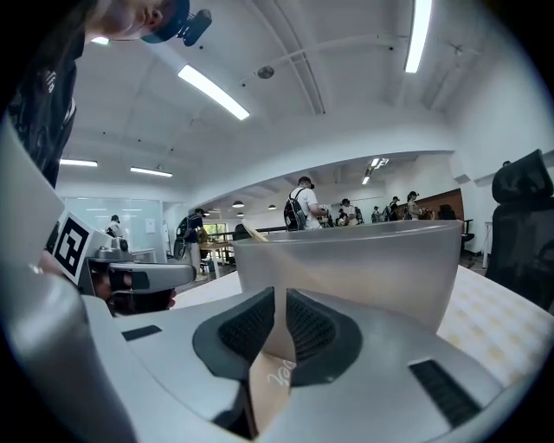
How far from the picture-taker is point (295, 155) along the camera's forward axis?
9.784ft

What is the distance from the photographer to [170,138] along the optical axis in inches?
116.71

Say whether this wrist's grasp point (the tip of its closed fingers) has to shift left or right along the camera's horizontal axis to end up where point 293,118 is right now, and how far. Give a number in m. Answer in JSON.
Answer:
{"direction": "right", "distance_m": 0.418}

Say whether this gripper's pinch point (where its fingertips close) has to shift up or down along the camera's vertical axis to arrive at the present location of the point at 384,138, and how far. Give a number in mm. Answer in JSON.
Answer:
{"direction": "up", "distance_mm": 1872}

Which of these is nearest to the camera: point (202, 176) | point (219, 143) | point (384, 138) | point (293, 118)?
point (384, 138)

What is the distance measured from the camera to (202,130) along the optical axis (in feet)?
10.080

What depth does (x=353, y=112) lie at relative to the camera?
2242 millimetres

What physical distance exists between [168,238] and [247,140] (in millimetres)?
6016

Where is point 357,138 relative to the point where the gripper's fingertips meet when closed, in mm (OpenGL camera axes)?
(1767, 1917, -2196)

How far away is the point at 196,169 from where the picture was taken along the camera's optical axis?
494.6 cm

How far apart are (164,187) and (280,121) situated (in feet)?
16.785

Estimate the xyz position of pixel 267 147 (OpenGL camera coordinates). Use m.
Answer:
(-0.285, 2.093, -3.324)

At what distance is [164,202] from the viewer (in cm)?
442.5

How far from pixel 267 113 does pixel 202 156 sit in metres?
3.045

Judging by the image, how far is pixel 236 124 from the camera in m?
3.105

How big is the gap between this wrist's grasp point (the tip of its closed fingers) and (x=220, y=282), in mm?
697

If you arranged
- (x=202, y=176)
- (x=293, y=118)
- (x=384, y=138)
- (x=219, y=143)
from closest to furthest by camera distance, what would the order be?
1. (x=384, y=138)
2. (x=293, y=118)
3. (x=219, y=143)
4. (x=202, y=176)

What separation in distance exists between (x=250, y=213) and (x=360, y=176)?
5401 millimetres

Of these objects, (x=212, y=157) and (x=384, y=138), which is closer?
(x=384, y=138)

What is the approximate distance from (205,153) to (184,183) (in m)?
1.978

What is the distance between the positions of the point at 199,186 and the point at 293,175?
158.69 inches

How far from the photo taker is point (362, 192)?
508.2 centimetres

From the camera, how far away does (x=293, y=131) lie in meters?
2.951

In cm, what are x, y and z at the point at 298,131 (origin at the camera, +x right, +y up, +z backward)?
(52.5, 230.0, -289.2)

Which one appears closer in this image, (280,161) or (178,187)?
(280,161)

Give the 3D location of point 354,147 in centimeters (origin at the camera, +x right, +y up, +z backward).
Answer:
(166.5, 163.7, -236.4)

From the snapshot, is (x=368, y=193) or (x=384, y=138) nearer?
(x=384, y=138)
